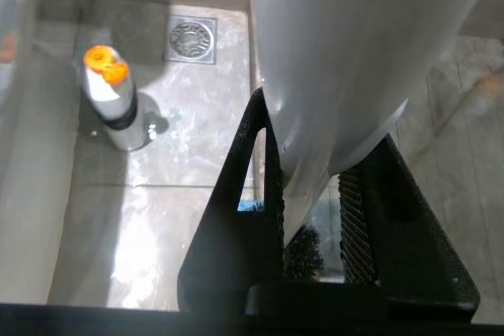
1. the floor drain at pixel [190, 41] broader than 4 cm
yes
